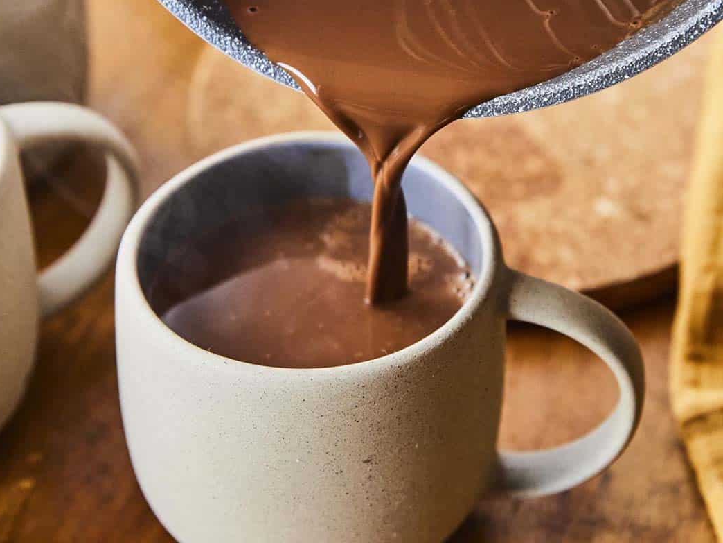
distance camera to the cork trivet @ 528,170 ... 47.1 cm
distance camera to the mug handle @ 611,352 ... 32.8 cm
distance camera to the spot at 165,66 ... 49.3 cm
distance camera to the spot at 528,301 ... 32.6 cm
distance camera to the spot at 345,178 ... 38.3 cm
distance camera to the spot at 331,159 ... 37.8 cm
